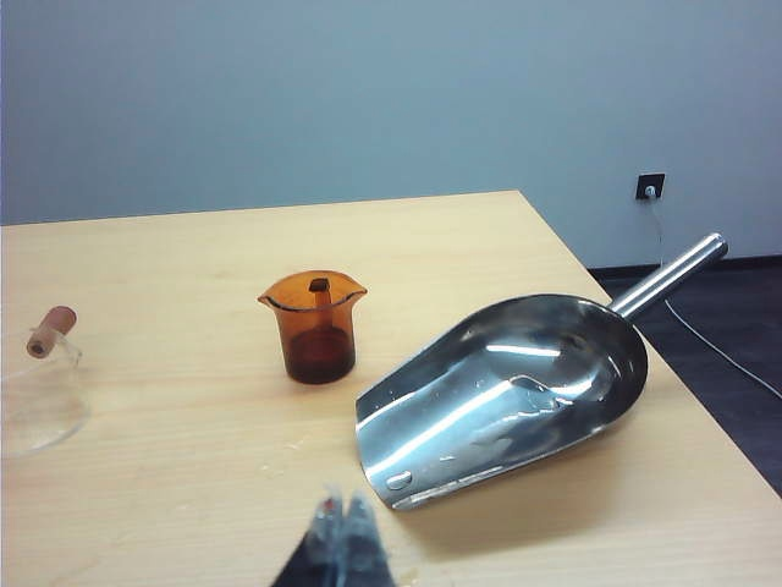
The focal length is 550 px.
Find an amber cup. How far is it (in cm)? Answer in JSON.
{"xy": [324, 361], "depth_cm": 37.5}
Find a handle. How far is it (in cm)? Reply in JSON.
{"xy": [712, 247], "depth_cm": 37.3}
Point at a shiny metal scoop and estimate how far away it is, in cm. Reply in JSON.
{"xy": [533, 373], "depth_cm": 34.6}
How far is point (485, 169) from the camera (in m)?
1.80
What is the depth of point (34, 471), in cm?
32.2
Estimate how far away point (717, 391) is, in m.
1.50
